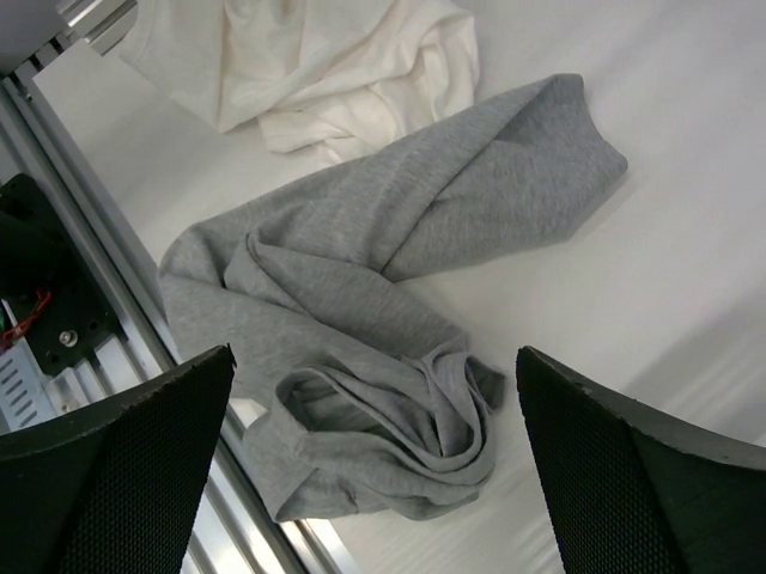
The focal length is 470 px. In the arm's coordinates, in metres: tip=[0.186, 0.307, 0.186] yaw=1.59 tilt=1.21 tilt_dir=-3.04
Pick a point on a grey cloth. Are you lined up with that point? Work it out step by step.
Grey cloth: at (374, 389)
Going straight down, the gripper lands at: (419, 397)
Error right in the image ~ -0.027 m
Error up in the image ~ 0.005 m
Image right, in the arm's axes = (cos(yaw), sin(yaw)) = (cos(1.59), sin(1.59)) = (-0.019, 1.000)
Image up, in the arm's axes = (-sin(yaw), cos(yaw)) = (-1.000, -0.019)
Move = error right * image right + error up * image up = -0.027 * (-0.019, 1.000) + 0.005 * (-1.000, -0.019) = (-0.004, -0.027) m
Goal = tip + move = (0.186, 0.307) + (-0.004, -0.027) = (0.182, 0.280) m
Length of the move = sqrt((-0.004)**2 + (-0.027)**2) = 0.027 m
Lined up (within 0.02 m)? 0.027 >= 0.02, so no
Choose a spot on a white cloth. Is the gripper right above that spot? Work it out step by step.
White cloth: at (344, 77)
Going straight down, the gripper lands at: (419, 397)
Error right in the image ~ -0.052 m
Error up in the image ~ 0.240 m
Image right, in the arm's axes = (cos(yaw), sin(yaw)) = (cos(1.59), sin(1.59)) = (-0.019, 1.000)
Image up, in the arm's axes = (-sin(yaw), cos(yaw)) = (-1.000, -0.019)
Move = error right * image right + error up * image up = -0.052 * (-0.019, 1.000) + 0.240 * (-1.000, -0.019) = (-0.239, -0.057) m
Goal = tip + move = (0.186, 0.307) + (-0.239, -0.057) = (-0.053, 0.250) m
Length of the move = sqrt((-0.239)**2 + (-0.057)**2) = 0.246 m
Lined up (within 0.02 m)? 0.246 >= 0.02, so no
